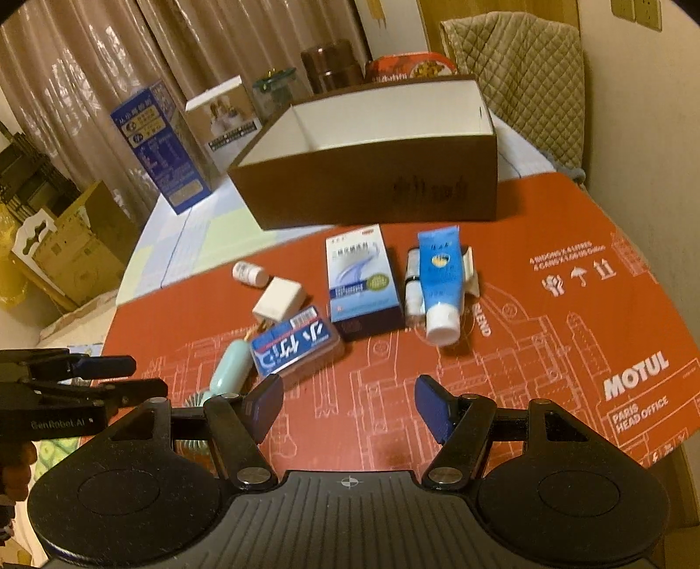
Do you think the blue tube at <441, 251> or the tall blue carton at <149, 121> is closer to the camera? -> Looks like the blue tube.
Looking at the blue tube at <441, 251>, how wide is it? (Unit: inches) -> Something like 1.5 in.
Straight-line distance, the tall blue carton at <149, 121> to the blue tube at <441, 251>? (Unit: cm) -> Just about 56.7 cm.
